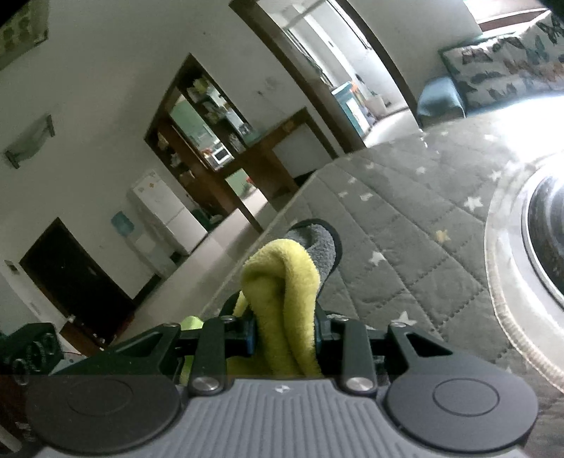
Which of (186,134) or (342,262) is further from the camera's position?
(186,134)

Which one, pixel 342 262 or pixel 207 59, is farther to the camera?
pixel 207 59

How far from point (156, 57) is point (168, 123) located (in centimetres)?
119.0

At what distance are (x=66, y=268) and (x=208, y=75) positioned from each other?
339.7 cm

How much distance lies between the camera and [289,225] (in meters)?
0.492

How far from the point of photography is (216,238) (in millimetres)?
3676

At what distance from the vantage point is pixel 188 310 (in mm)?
2385

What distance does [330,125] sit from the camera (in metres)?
2.118

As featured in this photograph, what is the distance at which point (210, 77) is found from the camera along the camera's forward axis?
229.9 centimetres

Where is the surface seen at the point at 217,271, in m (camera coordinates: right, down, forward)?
(-0.674, 0.281, 2.693)

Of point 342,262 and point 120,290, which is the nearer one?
point 342,262

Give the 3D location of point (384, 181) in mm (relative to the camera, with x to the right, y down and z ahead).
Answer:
(163, -99, 385)

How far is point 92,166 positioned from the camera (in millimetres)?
3164

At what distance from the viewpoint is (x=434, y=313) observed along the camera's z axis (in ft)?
0.571

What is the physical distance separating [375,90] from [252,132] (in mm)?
2277

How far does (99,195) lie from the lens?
3264 mm

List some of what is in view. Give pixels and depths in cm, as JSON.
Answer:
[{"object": "folded yellow-green cloth", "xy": [282, 299], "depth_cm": 10.0}]

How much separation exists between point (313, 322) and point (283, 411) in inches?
1.83
